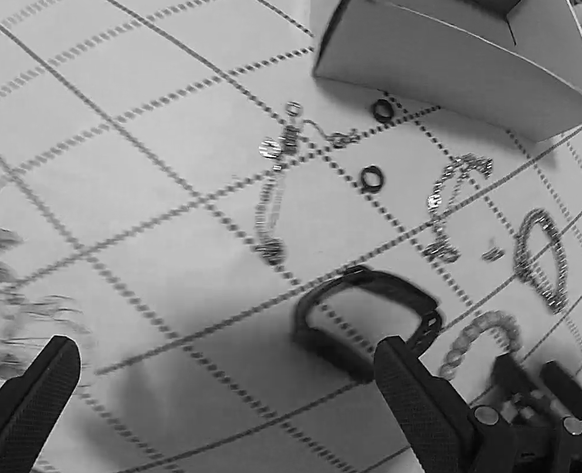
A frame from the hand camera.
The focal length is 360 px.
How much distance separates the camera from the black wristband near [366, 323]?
16.3cm.
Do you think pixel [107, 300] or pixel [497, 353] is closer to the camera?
Pixel [107, 300].
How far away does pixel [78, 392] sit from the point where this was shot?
13.5cm.
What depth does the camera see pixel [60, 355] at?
8.5cm.
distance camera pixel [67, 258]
13.9cm.
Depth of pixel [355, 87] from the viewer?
17.4cm.
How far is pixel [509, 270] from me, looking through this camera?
18.4cm.
